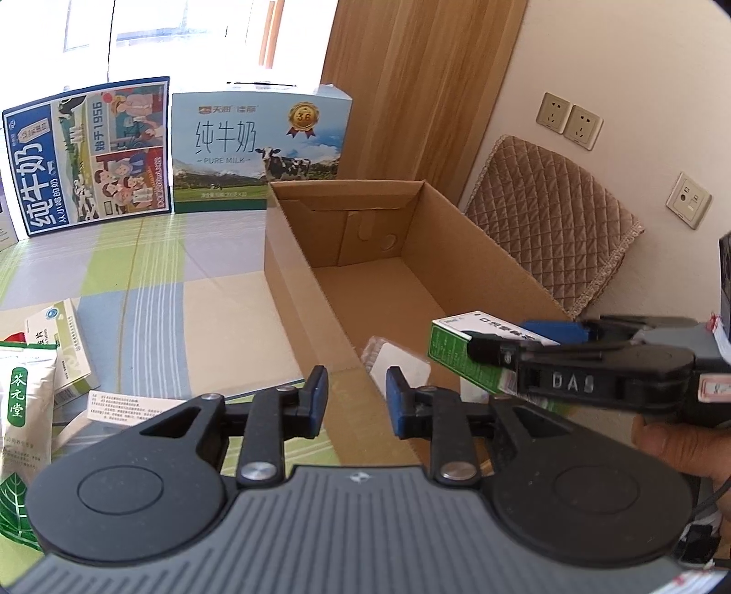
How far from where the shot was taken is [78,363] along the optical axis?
0.239 m

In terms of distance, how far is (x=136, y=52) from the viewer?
102.7cm

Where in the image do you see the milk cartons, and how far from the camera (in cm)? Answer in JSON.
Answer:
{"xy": [261, 146], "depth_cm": 46.7}

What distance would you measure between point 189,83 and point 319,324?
0.434 m

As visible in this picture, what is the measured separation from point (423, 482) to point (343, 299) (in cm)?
36.9

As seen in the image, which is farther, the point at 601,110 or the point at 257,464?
the point at 601,110

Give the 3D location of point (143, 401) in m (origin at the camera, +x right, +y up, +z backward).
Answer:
(-0.176, -0.091, -0.227)

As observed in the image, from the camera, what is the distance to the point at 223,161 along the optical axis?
1.515 feet

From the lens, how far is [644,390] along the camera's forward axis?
98 mm

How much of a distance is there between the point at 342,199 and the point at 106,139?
1.175 ft

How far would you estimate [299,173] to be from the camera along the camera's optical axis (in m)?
0.520

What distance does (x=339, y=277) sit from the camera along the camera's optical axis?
0.451 meters

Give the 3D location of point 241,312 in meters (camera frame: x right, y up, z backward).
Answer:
(-0.135, -0.025, -0.375)

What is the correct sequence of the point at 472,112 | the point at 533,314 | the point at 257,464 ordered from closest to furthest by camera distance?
the point at 257,464, the point at 533,314, the point at 472,112

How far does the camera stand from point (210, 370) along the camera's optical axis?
0.309 m

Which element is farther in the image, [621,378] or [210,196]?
[210,196]

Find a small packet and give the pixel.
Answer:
[413,369]

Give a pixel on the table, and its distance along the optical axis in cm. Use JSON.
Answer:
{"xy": [151, 274], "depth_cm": 38.1}

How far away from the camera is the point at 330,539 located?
4.3cm

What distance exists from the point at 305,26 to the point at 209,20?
1.028 metres
